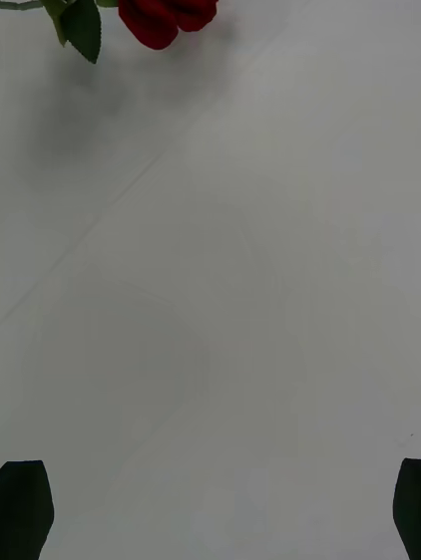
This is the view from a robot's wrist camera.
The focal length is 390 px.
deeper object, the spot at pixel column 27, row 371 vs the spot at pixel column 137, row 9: the spot at pixel column 27, row 371
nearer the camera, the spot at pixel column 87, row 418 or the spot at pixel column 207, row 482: the spot at pixel column 207, row 482
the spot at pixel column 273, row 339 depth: 0.271 m
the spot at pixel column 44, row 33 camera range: 0.406 m
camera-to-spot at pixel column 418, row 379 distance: 0.236 m
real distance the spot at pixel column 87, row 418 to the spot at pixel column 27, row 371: 0.075 m
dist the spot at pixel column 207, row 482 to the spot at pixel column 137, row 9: 0.352 m
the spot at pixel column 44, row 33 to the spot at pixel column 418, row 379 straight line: 0.470 m
